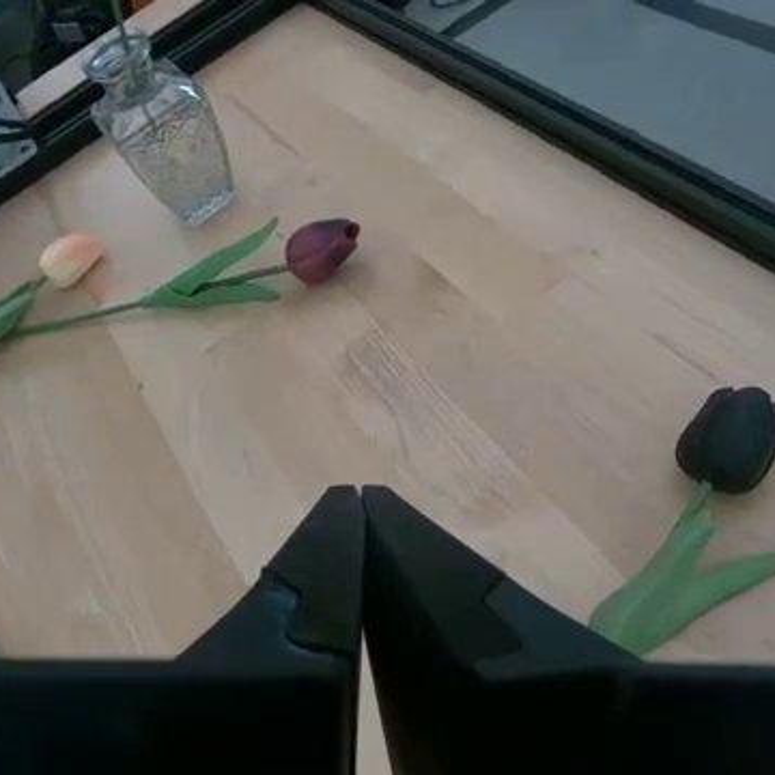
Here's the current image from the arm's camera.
Query: To push the leaf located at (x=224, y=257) off the nearer of the photo's left and right edges, which side of it do I poke, left or right? Answer in JSON.
Result: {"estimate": "right"}
Query: Should a centred tool travel towards or away from the left side of the frame to grab the leaf? Answer in JSON.
Result: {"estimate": "towards"}
